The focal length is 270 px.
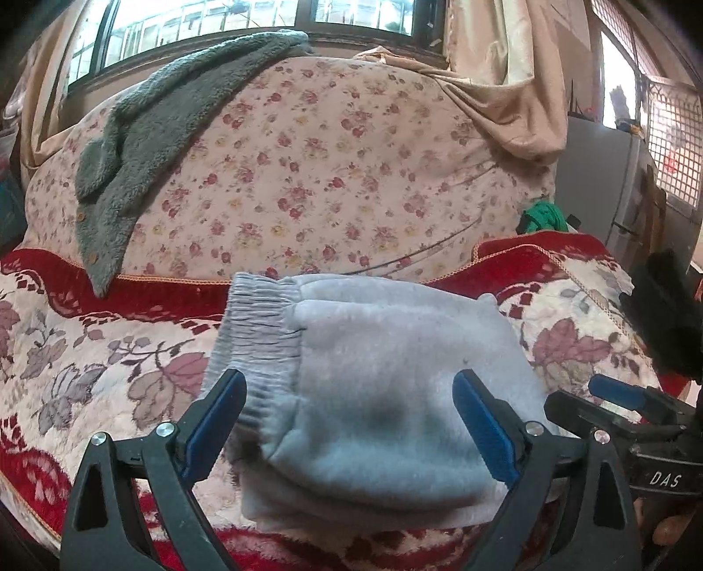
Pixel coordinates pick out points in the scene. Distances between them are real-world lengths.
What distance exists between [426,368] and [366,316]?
0.178 ft

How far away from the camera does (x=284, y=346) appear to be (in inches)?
6.68

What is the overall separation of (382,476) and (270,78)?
2.212 ft

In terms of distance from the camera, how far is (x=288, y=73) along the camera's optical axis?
1.424 ft

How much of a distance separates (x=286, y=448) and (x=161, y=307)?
0.453m

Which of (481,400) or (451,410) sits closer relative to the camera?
(481,400)

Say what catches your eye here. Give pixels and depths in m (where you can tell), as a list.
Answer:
- green cloth [545, 215]: 0.559 m
- grey-green fleece garment [145, 145]: 0.382 m
- flowered cover [317, 176]: 0.497 m
- red floral blanket [88, 352]
- grey fleece pants [374, 378]: 0.162 m

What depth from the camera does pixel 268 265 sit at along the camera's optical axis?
48.1 cm

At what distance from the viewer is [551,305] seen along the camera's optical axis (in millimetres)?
368

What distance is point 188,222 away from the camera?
0.450m

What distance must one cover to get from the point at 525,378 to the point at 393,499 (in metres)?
0.156

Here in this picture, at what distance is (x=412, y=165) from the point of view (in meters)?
0.542

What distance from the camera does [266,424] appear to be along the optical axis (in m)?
0.125

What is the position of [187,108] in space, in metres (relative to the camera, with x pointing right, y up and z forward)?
(-0.337, 0.389, 0.384)

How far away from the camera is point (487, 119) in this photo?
0.490 metres

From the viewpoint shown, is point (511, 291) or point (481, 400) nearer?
point (481, 400)

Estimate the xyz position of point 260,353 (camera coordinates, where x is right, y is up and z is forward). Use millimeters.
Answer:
(-58, -38, 166)

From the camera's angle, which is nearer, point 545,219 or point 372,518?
point 372,518
